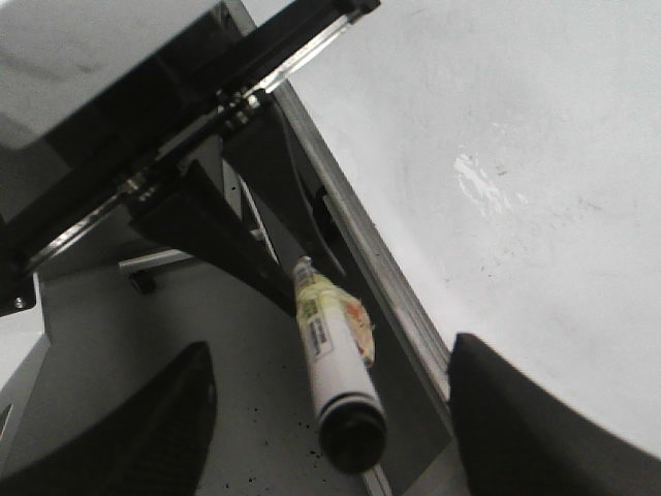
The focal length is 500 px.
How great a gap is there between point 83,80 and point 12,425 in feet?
1.446

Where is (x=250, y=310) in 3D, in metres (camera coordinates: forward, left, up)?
(1.263, 0.211, -0.183)

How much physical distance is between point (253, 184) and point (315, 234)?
2.9 cm

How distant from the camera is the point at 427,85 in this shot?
1.256 ft

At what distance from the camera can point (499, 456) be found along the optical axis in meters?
0.087

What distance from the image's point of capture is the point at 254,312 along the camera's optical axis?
1261 mm

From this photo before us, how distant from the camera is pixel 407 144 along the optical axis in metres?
0.383

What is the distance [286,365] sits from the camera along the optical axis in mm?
1174

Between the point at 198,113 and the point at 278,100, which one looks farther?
the point at 278,100

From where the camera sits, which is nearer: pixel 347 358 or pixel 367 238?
pixel 347 358

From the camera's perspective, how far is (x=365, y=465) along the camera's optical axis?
0.097 m

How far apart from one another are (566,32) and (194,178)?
27.3cm

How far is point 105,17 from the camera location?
0.081 metres

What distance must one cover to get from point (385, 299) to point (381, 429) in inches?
10.26

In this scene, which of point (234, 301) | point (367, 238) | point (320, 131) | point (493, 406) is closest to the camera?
point (493, 406)

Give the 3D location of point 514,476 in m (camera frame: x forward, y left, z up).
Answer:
(0.081, -0.029, -0.038)

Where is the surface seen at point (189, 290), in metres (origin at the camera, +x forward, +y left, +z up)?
(1.280, 0.367, -0.136)

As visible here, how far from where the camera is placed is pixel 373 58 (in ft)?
1.386

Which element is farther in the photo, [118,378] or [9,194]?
[118,378]

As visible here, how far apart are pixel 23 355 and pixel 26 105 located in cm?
38.4

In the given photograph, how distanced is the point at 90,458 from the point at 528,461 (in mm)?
62

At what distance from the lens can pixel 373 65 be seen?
1.381ft

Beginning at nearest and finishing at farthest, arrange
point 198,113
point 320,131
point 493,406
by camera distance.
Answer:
point 493,406, point 198,113, point 320,131
